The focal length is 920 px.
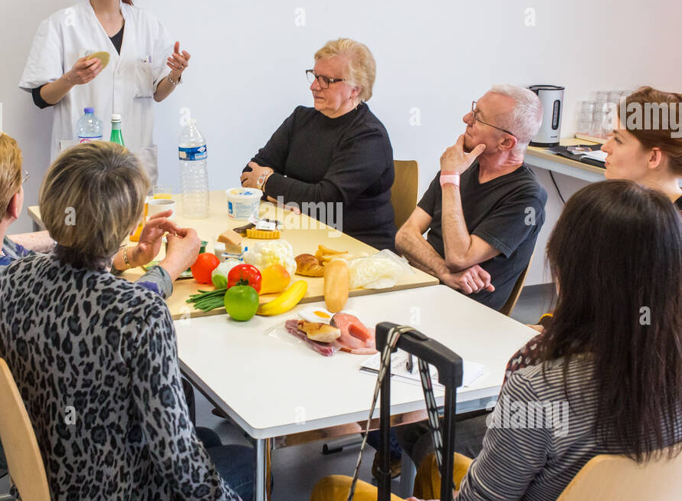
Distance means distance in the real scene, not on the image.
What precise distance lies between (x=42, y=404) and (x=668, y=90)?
432 centimetres

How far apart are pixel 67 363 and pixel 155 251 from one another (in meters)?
0.83

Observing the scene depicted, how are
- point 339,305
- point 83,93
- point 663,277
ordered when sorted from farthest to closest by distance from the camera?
1. point 83,93
2. point 339,305
3. point 663,277

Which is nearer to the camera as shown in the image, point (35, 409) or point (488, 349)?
point (35, 409)

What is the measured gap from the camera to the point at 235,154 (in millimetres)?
4106

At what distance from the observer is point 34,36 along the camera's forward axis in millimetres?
3538

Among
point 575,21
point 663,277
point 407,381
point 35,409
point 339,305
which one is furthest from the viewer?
point 575,21

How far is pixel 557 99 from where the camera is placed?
4.59 meters

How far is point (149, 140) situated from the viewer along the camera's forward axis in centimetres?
380

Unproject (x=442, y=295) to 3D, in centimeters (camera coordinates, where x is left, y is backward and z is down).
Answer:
(-28, -253, 12)

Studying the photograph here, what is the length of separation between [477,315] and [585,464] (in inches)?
39.3

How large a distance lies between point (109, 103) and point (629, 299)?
8.93ft

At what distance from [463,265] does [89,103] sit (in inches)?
68.1

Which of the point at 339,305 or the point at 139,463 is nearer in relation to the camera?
the point at 139,463

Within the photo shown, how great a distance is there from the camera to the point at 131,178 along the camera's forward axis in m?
1.67

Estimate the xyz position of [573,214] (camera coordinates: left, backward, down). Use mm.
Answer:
(-359, -1440, -55)

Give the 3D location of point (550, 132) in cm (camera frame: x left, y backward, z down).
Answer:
(-104, -462, -59)

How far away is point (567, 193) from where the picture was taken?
498cm

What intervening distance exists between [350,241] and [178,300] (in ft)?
2.45

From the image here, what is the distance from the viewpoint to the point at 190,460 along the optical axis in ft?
5.25

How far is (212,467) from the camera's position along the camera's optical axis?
1673mm

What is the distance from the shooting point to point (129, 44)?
363cm
